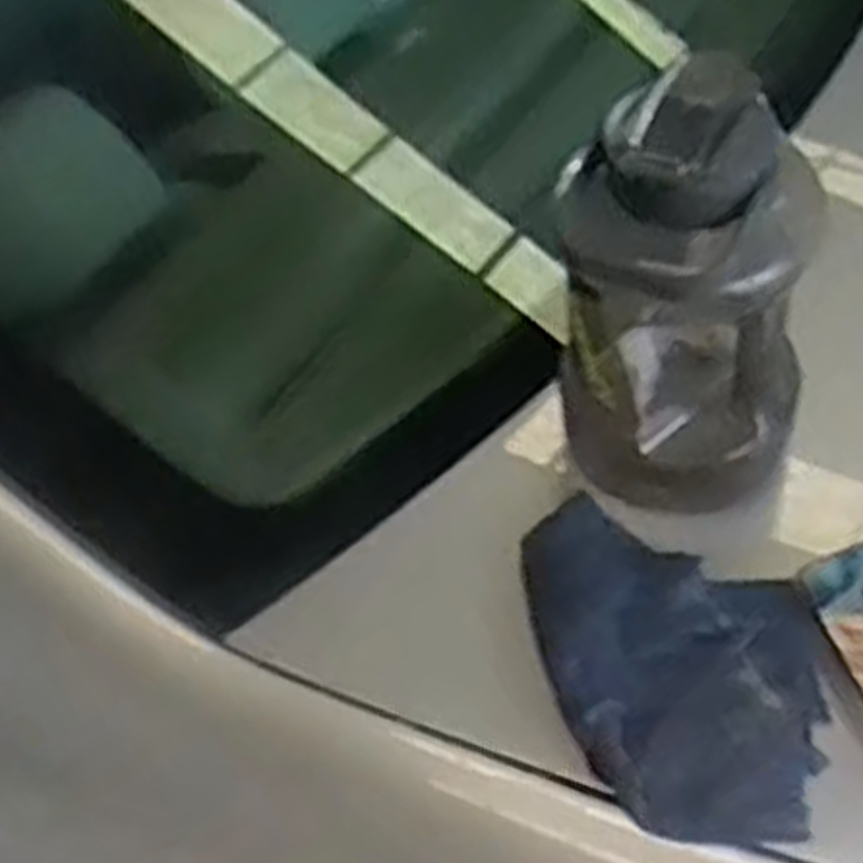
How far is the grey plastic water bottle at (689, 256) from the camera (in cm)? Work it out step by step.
Edge pixels: (695, 51), (695, 516)
Real span ≈ 25.5 cm
Span in pixels = 516 − 51 = 465 px
Focal length ≈ 1320 px
Depth = focal length × real span / span in pixels = 1320 × 25.5 / 465 = 72.4 cm
